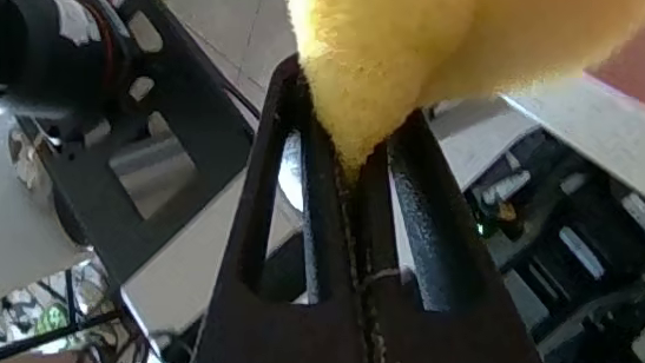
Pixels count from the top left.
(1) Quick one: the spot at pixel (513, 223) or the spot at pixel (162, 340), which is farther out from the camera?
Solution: The spot at pixel (513, 223) is the more distant one.
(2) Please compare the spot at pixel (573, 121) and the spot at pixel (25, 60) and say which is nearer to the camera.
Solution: That's the spot at pixel (573, 121).
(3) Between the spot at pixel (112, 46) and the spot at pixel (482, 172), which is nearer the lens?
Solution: The spot at pixel (112, 46) is nearer.
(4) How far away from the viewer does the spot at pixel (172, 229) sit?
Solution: It's roughly 50 centimeters from the lens.
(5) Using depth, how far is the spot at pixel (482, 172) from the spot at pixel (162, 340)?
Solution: Best guess: 67 centimeters.
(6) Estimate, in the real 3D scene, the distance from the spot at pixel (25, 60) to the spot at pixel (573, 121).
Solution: My estimate is 31 centimeters.
